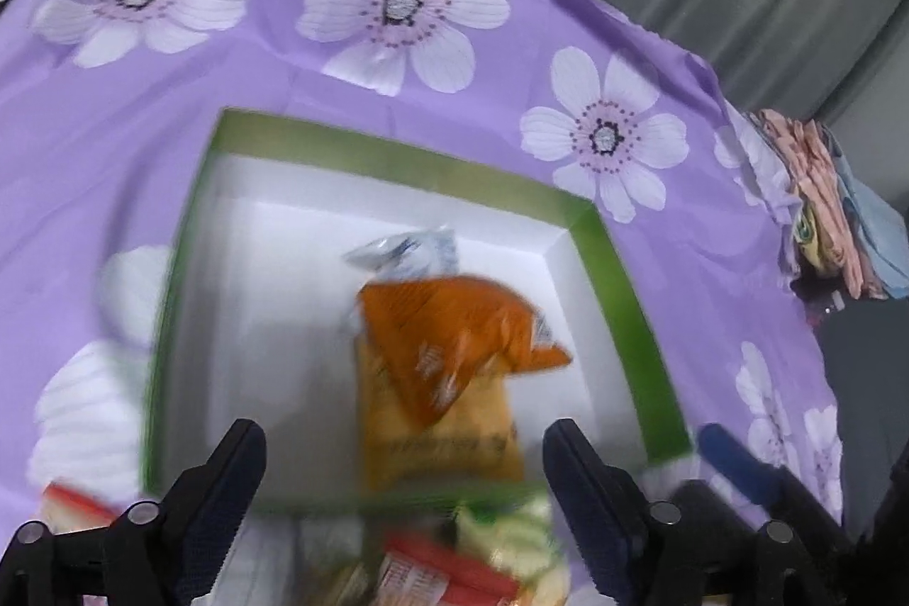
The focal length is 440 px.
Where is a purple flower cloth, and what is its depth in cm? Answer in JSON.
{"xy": [54, 365], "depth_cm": 16.3}
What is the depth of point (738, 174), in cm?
48.8
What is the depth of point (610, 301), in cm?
28.4
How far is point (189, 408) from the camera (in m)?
0.19
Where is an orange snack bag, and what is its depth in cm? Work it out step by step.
Position in the image: (436, 332)
Edges: (382, 362), (522, 299)
Apparent size = √((522 − 382)² + (362 − 299)²) = 154 px
Real size ≈ 7.4 cm
Distance from the camera = focal length × real size / apparent size = 440 × 7.4 / 154 = 21.1 cm
